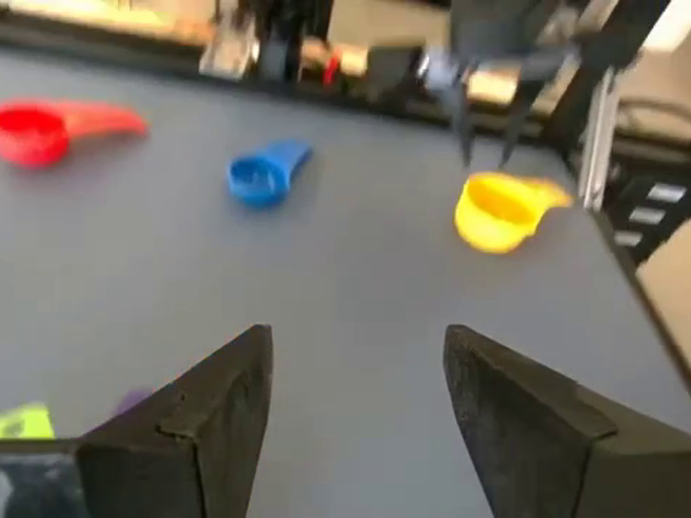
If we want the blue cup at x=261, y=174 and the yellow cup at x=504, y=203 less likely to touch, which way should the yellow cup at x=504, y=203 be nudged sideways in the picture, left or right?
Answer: Right.
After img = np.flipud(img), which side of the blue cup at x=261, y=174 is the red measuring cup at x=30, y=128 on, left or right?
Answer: Left.
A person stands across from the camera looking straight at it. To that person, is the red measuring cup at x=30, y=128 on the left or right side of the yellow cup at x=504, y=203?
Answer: Right.
